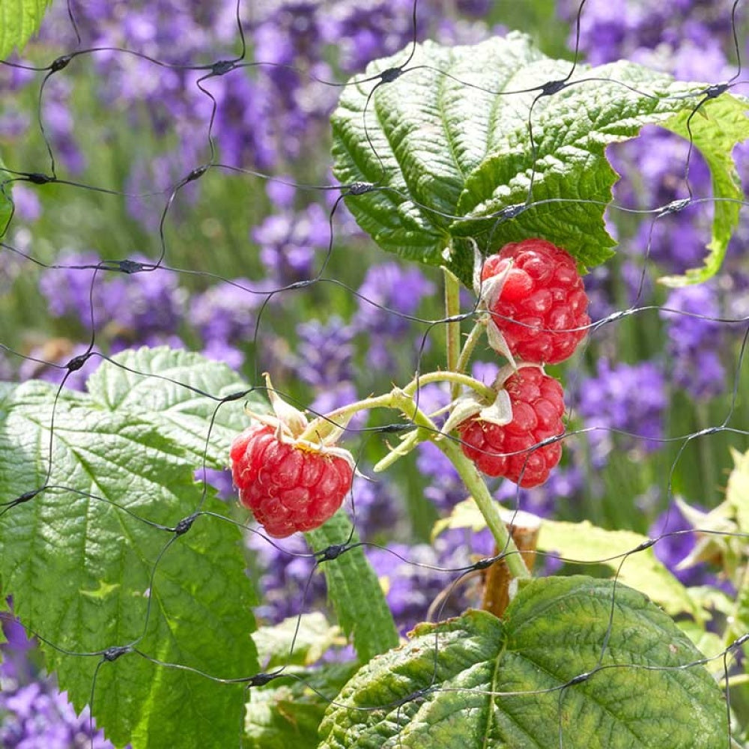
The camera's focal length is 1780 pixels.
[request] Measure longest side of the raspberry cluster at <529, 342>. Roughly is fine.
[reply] 41 mm
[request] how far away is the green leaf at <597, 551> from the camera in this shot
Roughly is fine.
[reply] 391 mm
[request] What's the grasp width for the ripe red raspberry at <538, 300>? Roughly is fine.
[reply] 21 mm
